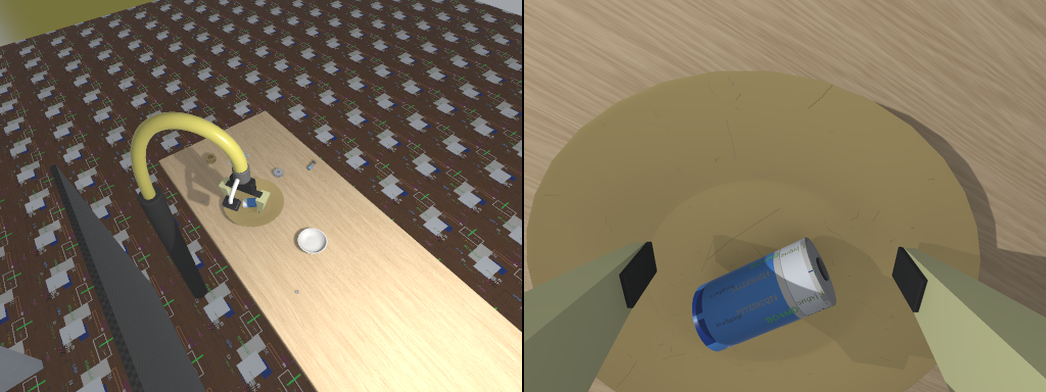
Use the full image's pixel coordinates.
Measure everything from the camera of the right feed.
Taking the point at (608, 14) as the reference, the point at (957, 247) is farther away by 2.0 cm.
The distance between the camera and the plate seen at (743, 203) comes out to 13.1 cm.
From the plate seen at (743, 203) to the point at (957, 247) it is 10.2 cm.
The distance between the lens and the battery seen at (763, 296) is 11.5 cm.
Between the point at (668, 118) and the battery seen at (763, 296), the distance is 8.1 cm.
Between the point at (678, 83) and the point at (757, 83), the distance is 2.8 cm.
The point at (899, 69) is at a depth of 11.2 cm.
